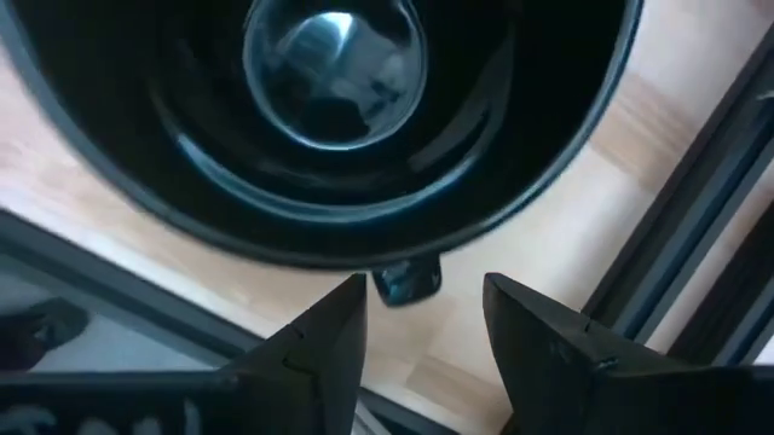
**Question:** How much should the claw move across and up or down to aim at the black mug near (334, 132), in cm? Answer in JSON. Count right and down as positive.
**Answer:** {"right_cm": -3.1, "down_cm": -3.5}

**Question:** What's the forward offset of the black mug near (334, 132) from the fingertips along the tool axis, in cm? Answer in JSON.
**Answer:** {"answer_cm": 5.4}

